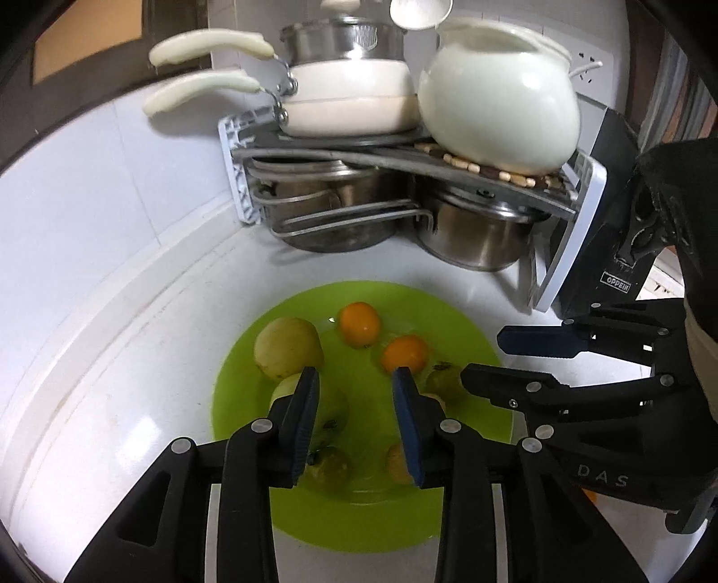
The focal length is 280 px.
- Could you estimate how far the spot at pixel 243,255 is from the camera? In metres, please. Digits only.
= 0.331
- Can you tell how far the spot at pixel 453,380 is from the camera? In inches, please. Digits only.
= 6.9
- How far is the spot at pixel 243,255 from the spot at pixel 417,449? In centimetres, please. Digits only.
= 32.2
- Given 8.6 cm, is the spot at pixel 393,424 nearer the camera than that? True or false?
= False.
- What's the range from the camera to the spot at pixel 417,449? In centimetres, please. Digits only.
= 7.3
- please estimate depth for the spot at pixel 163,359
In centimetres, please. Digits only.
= 22.2
